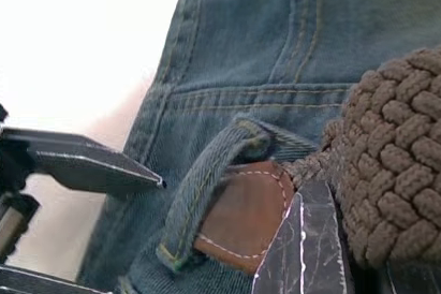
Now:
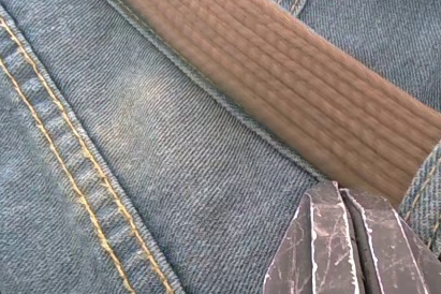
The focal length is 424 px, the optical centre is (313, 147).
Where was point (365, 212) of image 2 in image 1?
moved
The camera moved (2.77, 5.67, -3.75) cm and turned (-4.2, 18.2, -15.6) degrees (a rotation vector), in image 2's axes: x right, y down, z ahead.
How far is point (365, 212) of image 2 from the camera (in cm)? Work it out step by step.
Match in image 1: it moved, so can't triangulate
Depth ≈ 8.0 cm
